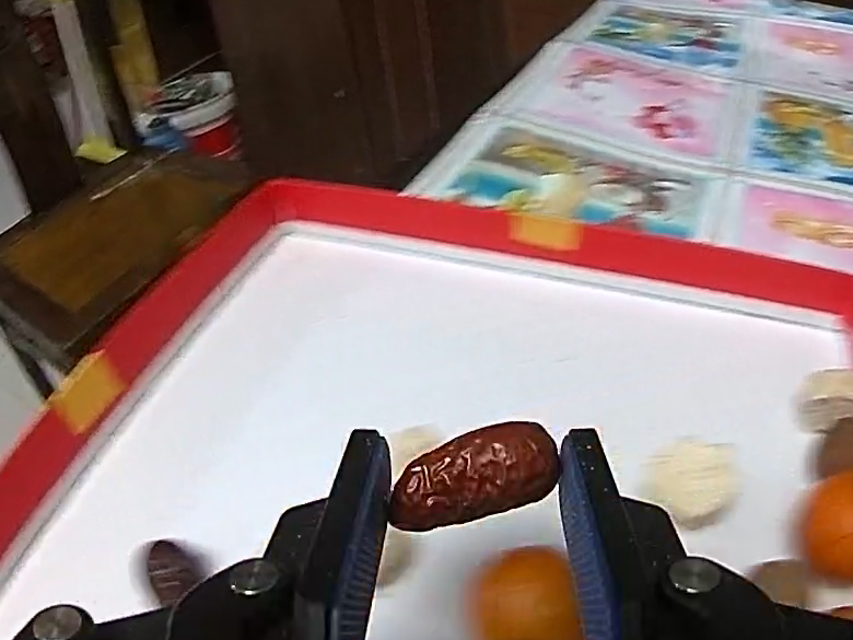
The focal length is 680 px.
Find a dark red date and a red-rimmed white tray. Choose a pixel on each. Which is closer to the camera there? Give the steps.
Dark red date: at (474, 488), depth ≈ 10.8 cm
Red-rimmed white tray: at (67, 409), depth ≈ 18.6 cm
Compare the depths: 10.8 < 18.6
Answer: dark red date
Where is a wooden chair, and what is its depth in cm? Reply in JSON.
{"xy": [89, 245], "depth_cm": 82.9}
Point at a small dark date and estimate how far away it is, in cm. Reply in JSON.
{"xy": [171, 568], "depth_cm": 14.9}
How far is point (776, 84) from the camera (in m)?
0.448
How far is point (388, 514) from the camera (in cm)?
11.0
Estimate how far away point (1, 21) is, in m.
0.788
